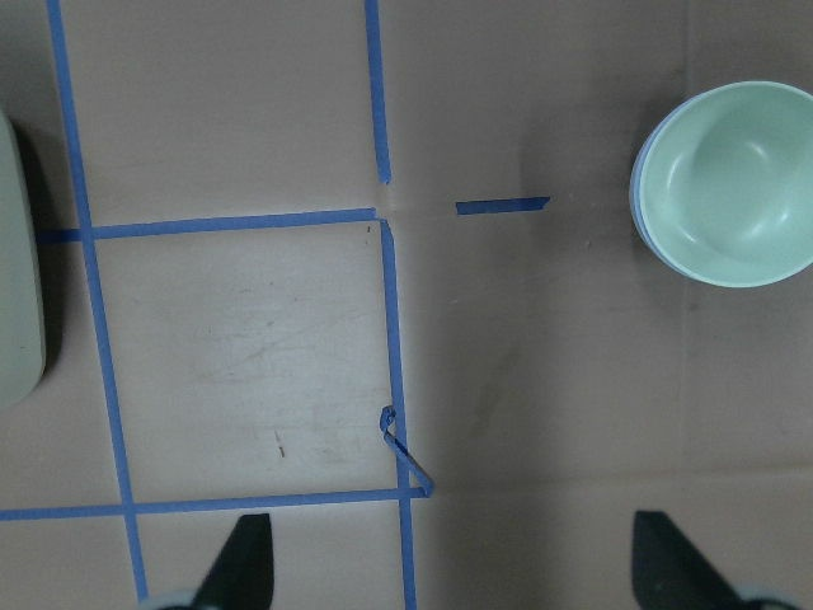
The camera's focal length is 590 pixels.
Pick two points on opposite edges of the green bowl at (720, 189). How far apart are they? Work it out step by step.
True size ≈ 13.3 cm
Edges: (721, 87), (721, 285)
Size in pixels = 285 - 87 = 198 px
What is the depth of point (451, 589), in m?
0.52
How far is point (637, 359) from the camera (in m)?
0.48
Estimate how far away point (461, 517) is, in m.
0.51
